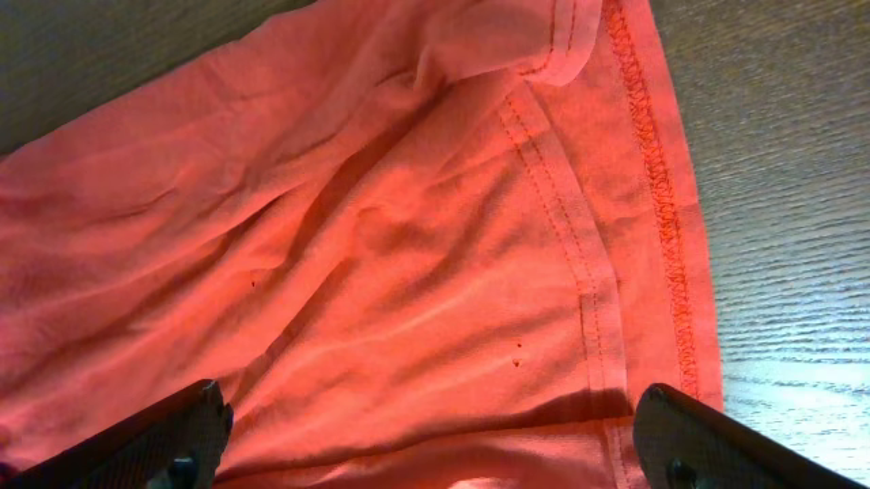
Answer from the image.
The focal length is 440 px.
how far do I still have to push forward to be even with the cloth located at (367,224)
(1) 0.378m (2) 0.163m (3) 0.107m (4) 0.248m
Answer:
3
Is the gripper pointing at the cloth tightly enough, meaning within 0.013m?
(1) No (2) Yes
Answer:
1
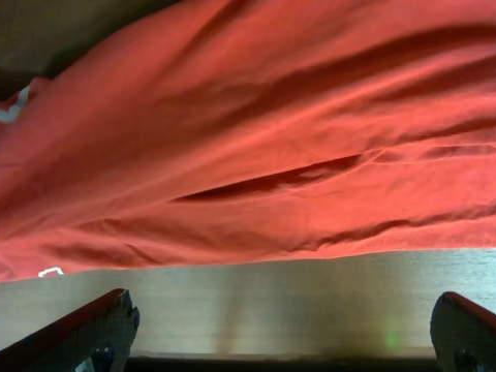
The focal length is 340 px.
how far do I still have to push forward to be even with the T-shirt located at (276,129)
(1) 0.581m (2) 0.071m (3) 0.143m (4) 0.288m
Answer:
3
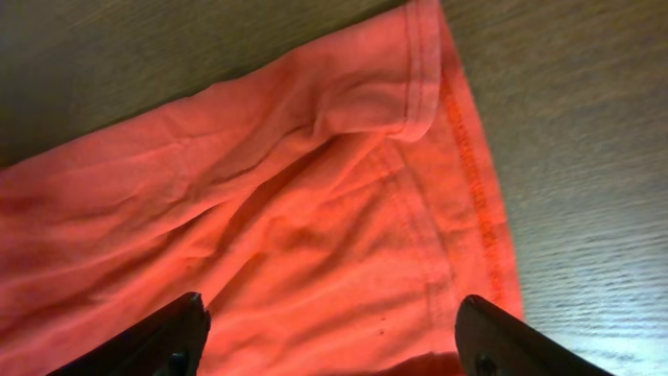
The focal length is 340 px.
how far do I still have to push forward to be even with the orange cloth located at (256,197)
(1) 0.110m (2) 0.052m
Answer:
1
